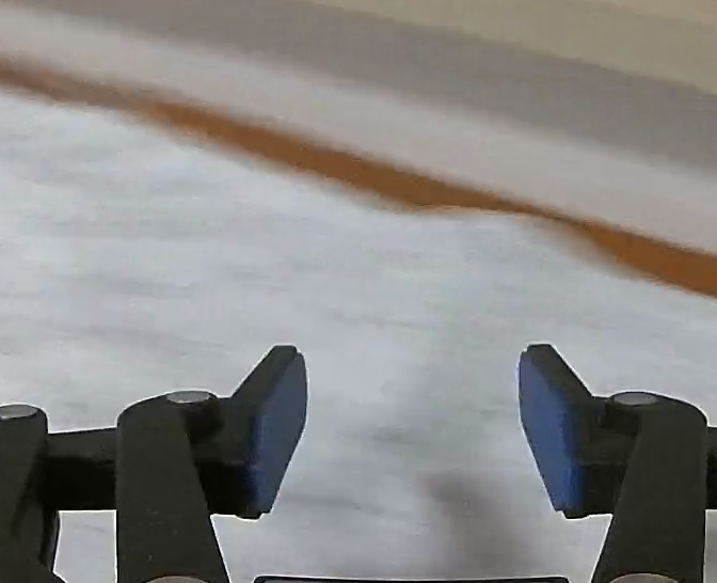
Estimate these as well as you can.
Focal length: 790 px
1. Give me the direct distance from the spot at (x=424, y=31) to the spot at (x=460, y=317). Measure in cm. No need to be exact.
14 cm
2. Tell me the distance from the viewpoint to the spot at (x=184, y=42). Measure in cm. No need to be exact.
42 cm
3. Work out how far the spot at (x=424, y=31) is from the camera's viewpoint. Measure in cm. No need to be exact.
34 cm
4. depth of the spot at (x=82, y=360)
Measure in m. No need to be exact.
0.25 m
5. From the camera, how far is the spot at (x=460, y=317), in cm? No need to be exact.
28 cm
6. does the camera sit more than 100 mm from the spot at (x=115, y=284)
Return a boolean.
true
